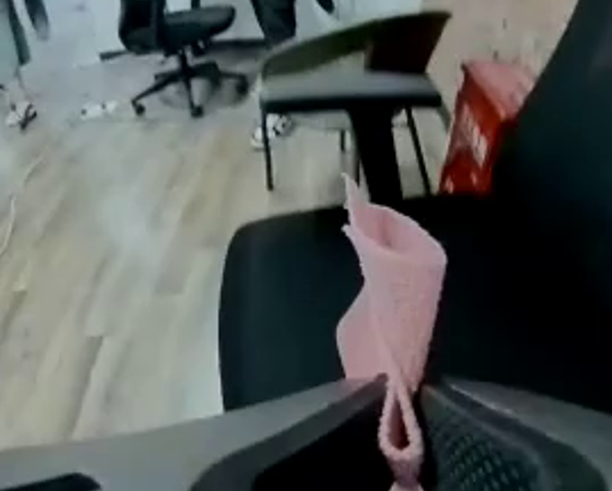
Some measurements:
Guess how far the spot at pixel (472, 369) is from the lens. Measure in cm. roughly 36 cm
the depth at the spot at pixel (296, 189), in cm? roughly 135 cm
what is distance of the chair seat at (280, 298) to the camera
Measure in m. roughly 0.45 m
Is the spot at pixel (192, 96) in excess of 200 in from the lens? no
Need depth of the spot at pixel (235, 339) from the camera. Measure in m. roughly 0.43 m
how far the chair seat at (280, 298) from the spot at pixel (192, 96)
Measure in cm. roughly 177 cm
